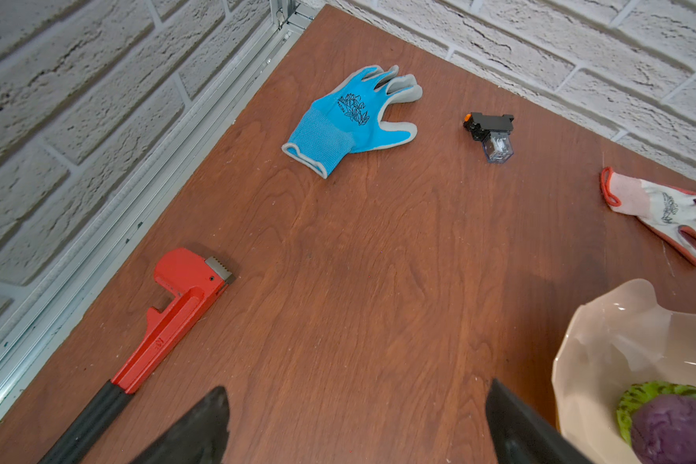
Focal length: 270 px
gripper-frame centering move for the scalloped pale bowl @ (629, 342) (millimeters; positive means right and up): [+305, -141]
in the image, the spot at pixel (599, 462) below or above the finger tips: below
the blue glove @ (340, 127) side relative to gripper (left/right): left
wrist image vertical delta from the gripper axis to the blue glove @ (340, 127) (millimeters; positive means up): +58
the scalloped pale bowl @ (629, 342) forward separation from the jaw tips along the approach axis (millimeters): 157
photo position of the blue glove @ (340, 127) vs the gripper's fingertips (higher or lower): higher
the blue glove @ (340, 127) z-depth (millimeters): 342
